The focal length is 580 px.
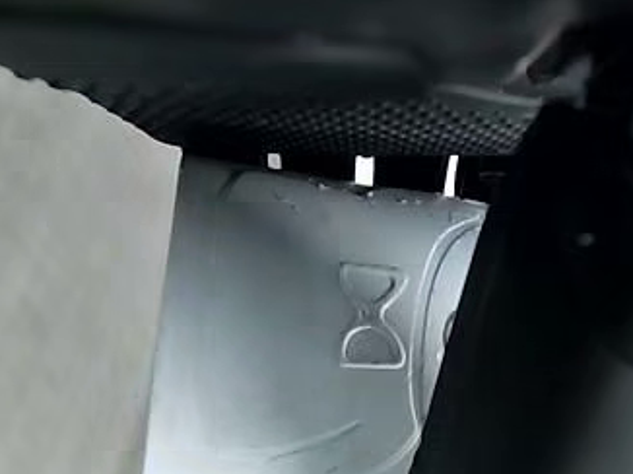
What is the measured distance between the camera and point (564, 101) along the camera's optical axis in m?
0.05

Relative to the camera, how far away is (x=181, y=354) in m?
0.09

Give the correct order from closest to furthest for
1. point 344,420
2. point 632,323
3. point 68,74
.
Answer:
point 632,323
point 68,74
point 344,420

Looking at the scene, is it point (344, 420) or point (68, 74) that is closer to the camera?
point (68, 74)

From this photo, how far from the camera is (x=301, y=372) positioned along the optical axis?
8.5 cm

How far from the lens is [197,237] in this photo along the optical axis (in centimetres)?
8.9

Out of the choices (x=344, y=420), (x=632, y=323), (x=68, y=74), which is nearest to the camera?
(x=632, y=323)

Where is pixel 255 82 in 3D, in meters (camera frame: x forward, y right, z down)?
(0.059, -0.006, -0.015)

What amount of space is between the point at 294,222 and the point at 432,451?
0.04 metres

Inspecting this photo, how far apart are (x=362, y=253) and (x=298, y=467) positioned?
0.03 m

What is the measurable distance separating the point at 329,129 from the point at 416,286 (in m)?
0.03

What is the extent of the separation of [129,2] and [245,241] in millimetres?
43

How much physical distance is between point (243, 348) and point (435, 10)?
0.06m

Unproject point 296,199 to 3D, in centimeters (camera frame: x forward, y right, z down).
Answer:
(9.0, -0.3, -0.6)

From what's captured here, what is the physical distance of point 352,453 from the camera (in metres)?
0.08

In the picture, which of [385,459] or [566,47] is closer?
[566,47]

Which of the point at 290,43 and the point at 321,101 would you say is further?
the point at 321,101

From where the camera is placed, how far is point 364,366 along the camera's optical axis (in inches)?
3.35

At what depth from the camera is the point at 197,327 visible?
86 mm

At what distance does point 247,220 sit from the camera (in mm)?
90

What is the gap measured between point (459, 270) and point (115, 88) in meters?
0.05

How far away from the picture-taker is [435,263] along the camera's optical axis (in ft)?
0.29

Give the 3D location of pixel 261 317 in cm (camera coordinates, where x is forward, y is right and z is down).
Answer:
(8.6, -0.8, 1.2)
